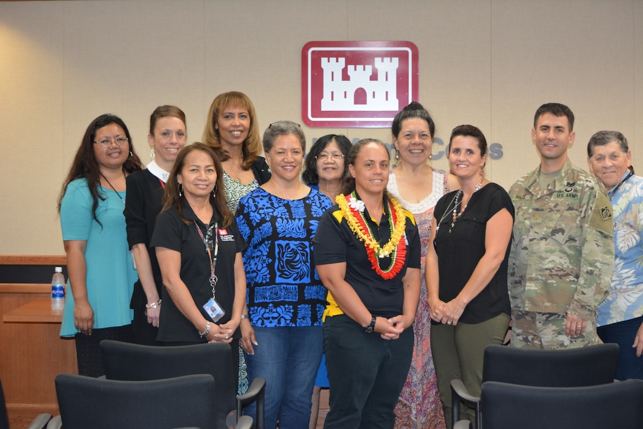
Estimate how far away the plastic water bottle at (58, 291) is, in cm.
372.1
